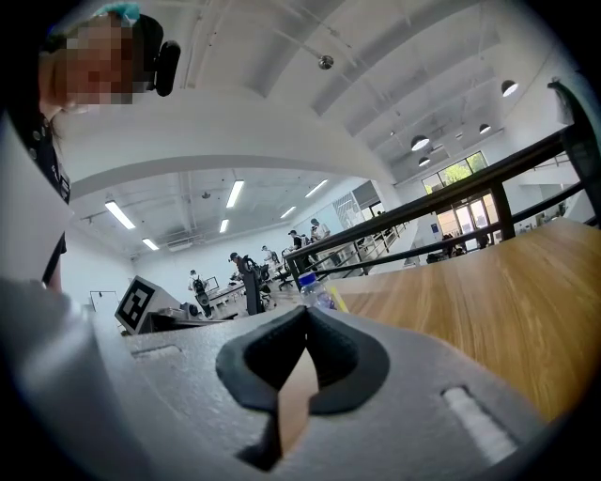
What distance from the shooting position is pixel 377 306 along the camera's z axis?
41.6 centimetres

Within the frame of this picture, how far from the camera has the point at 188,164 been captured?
3.840 ft

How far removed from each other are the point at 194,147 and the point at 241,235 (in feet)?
16.600

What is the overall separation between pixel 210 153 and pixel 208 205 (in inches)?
143.53

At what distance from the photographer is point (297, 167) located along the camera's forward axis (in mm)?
2110

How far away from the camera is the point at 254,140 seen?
5.150 feet

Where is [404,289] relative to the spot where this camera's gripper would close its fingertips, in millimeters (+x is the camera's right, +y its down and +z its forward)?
(370, 131, 317)

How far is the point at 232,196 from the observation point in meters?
3.406

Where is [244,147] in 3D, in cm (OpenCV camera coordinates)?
(-68.1, -107.3, 146.1)

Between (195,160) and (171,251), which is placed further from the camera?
(171,251)

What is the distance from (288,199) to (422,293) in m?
5.446

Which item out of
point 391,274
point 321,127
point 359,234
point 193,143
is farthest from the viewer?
point 321,127

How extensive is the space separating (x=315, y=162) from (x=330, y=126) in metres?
1.753

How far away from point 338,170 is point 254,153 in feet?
5.957

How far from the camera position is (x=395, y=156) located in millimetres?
4455

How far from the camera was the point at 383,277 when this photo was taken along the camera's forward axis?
61.1cm

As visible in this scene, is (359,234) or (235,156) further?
(235,156)

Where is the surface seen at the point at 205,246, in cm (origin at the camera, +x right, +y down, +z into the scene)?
(-394.2, 35.6, 514.3)

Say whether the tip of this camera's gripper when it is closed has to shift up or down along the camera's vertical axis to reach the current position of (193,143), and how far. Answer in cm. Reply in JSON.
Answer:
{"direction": "up", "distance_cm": 105.4}

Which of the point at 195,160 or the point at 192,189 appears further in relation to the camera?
the point at 192,189

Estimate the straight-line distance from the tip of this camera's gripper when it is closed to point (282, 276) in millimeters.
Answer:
4757

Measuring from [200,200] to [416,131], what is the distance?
24.083ft

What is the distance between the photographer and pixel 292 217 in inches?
231.89

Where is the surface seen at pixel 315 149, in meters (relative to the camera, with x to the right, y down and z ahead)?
(0.253, -1.568, 2.284)

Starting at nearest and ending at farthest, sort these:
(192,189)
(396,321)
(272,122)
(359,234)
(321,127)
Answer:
(396,321) < (359,234) < (272,122) < (321,127) < (192,189)

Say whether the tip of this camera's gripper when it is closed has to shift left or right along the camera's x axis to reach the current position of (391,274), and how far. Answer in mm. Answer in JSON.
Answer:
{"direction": "right", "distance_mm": 434}

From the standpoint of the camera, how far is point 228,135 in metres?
1.371
